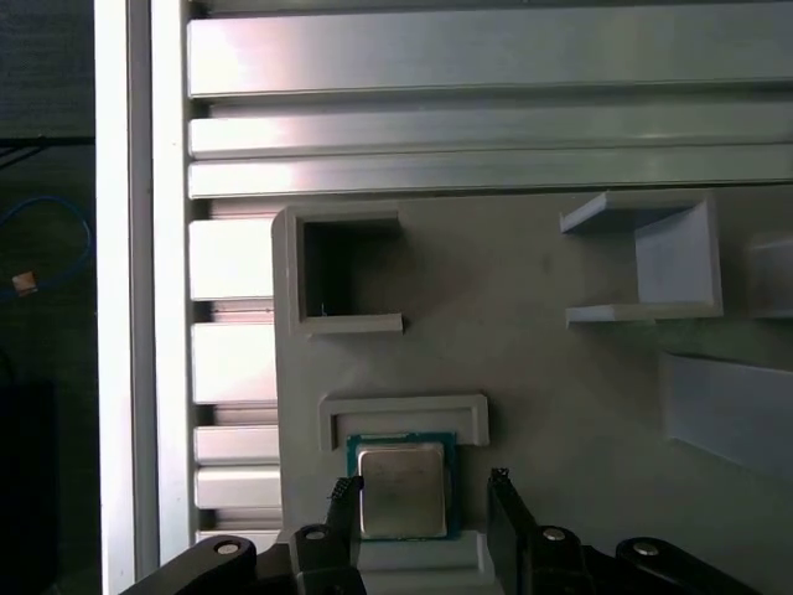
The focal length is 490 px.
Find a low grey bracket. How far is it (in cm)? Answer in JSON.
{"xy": [461, 414], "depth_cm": 17.0}
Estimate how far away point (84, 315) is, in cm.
104.8
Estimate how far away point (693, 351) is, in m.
0.181
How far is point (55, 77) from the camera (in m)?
1.072
